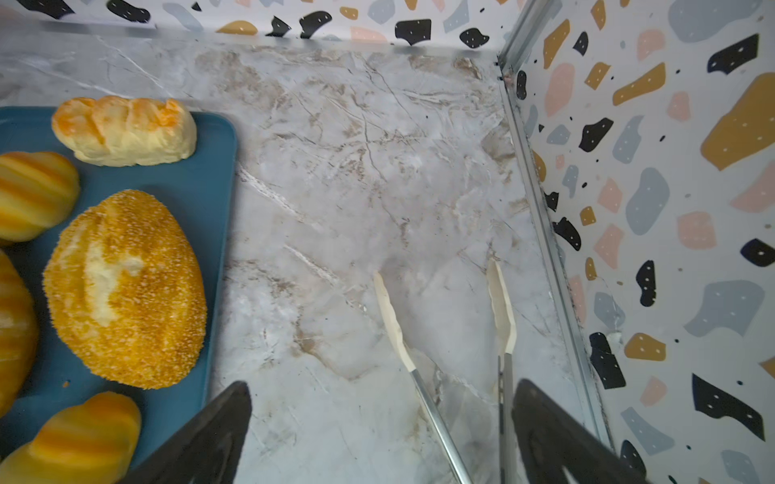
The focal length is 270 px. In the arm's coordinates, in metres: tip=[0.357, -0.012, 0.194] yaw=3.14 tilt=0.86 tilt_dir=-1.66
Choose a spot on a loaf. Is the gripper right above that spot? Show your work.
Loaf: at (117, 132)
Spot straight below the gripper: (364, 372)
Offset right in the picture ≈ -0.248 m
Offset up in the picture ≈ 0.200 m
Picture right, in the arm's axes = (cos(yaw), sin(yaw)) = (cos(3.14), sin(3.14)) = (-1.000, 0.002)
Picture up, in the arm's axes = (-sin(yaw), cos(yaw)) = (-0.002, -1.000)
Move = offset right × picture right + offset up × picture up = -0.248 × (-1.000, 0.002) + 0.200 × (-0.002, -1.000) = (0.248, -0.200) m
Target = tip + move = (0.357, -0.012) + (0.248, -0.200) = (0.605, -0.212) m
Length of the move = √(0.248² + (-0.200)²) = 0.319 m
Lined up (within 0.02 m)? 0.319 ≥ 0.02, so no
